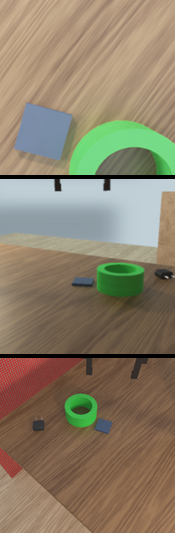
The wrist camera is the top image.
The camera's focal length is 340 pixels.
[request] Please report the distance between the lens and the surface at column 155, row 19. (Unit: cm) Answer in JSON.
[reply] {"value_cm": 36.0}
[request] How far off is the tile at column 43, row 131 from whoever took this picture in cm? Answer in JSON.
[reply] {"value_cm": 34.3}
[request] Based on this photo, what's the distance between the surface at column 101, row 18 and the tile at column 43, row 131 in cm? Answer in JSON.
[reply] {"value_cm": 12.8}
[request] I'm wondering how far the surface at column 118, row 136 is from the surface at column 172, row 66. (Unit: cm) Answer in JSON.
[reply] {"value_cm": 10.4}
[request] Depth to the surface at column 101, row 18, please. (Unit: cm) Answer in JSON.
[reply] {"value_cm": 35.2}
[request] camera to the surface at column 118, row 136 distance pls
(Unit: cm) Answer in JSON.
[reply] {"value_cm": 31.2}
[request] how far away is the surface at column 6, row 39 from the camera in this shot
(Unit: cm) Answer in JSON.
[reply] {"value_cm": 34.0}
